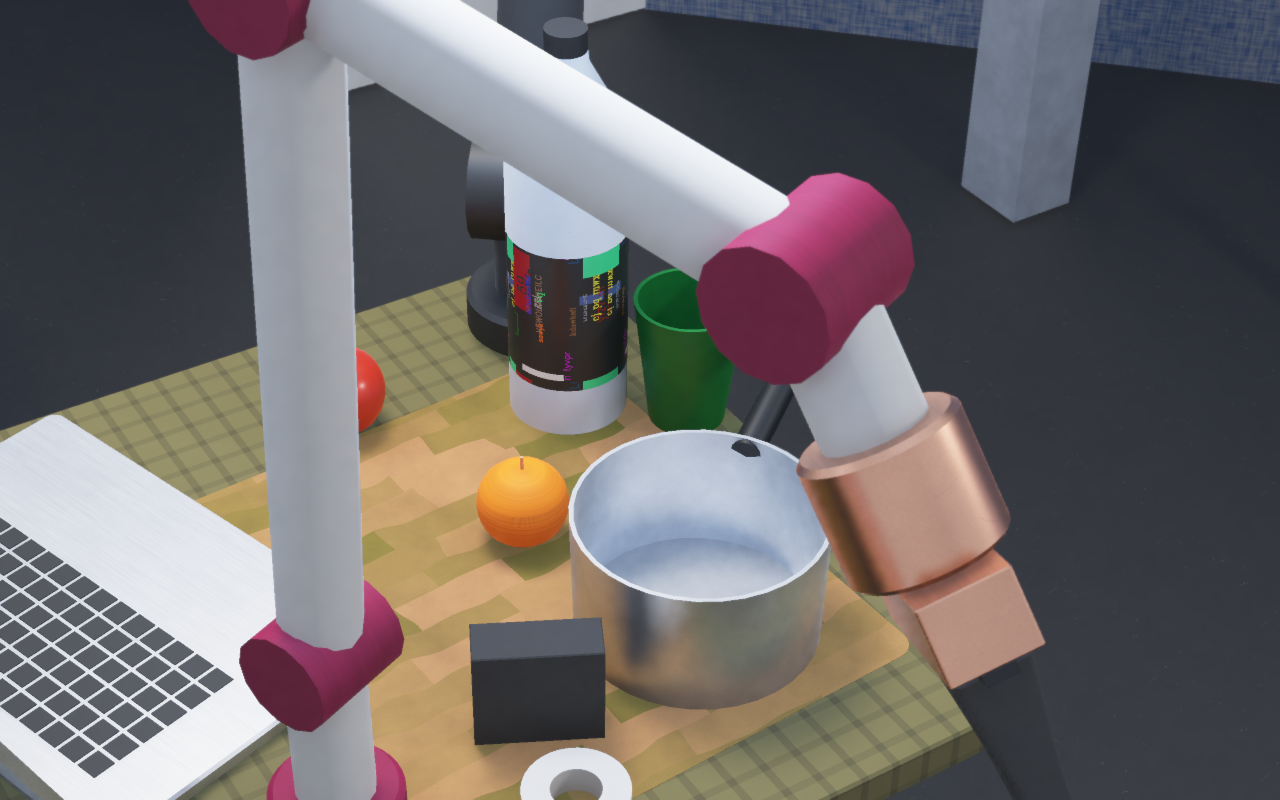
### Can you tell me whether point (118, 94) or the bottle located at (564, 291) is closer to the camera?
Closer: the bottle located at (564, 291)

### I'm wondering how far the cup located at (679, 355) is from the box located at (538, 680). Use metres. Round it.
Around 0.3 m.

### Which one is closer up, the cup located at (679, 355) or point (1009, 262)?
The cup located at (679, 355), by the look of it.

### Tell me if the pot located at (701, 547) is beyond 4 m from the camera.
no

